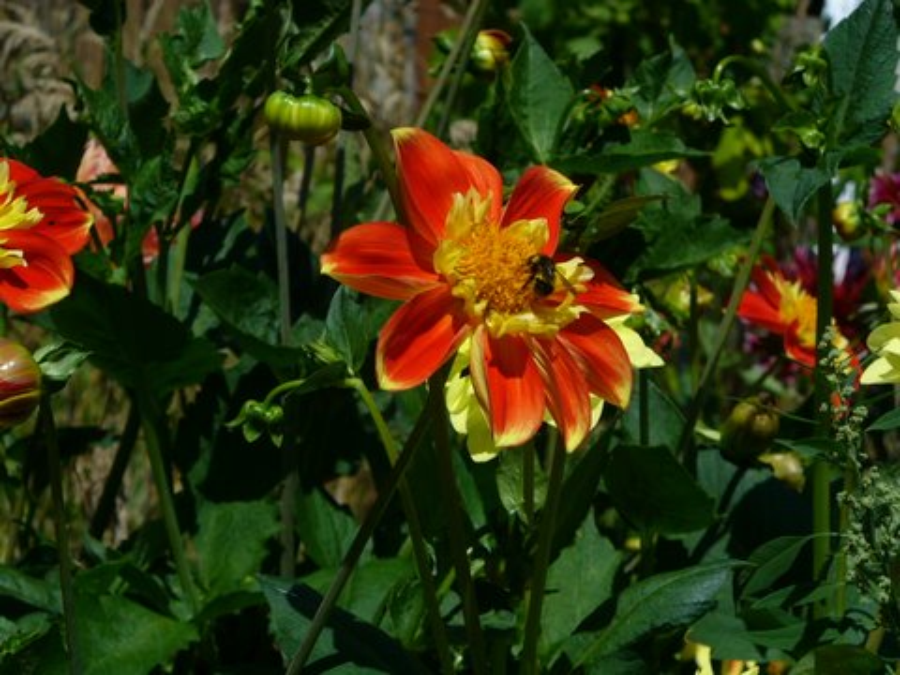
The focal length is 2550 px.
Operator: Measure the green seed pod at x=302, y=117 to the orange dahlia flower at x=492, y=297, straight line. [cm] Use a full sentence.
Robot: Going straight from the green seed pod at x=302, y=117 to the orange dahlia flower at x=492, y=297 covers 7.9 centimetres.
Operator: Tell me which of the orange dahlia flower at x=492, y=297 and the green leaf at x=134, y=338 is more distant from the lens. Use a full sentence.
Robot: Measured from the camera, the farther of the orange dahlia flower at x=492, y=297 and the green leaf at x=134, y=338 is the green leaf.
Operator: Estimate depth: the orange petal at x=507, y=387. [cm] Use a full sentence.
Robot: The z-distance from the camera to the orange petal at x=507, y=387 is 68.1 centimetres.
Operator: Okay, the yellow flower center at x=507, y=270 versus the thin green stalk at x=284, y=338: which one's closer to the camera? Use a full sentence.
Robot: In the comparison between the yellow flower center at x=507, y=270 and the thin green stalk at x=284, y=338, the closer to the camera is the yellow flower center.
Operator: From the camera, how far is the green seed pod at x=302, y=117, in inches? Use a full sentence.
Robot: Seen from the camera, the green seed pod at x=302, y=117 lies at a depth of 28.5 inches.
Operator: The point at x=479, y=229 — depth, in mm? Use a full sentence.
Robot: In this image, the depth of the point at x=479, y=229 is roughly 705 millimetres.
